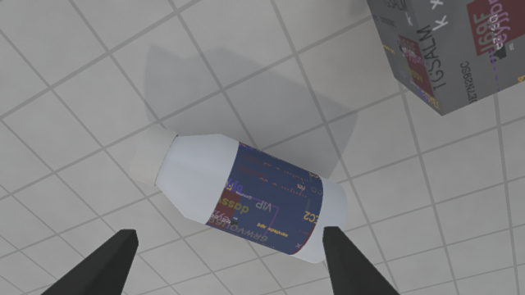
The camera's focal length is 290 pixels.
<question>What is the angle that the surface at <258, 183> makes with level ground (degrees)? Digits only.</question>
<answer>52</answer>
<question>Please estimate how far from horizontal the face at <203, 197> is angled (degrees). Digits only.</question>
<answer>13</answer>
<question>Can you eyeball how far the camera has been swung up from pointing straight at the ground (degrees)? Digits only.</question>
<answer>30</answer>
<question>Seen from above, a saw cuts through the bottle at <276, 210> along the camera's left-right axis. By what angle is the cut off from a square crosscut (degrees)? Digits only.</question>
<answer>69</answer>
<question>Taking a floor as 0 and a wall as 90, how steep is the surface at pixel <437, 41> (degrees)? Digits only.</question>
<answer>0</answer>
